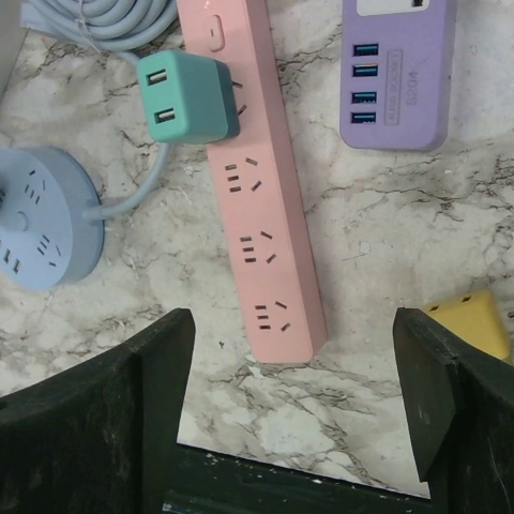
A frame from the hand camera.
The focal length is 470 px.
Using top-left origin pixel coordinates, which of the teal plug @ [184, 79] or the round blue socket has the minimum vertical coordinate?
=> the teal plug
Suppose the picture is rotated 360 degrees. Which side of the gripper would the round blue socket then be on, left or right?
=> left
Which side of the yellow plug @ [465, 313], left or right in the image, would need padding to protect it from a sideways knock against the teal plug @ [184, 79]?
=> left
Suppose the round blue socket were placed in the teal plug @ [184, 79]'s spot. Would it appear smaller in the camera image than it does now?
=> no
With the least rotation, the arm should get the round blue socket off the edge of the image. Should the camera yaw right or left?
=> right
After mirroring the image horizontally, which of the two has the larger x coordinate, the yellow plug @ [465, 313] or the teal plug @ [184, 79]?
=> the teal plug
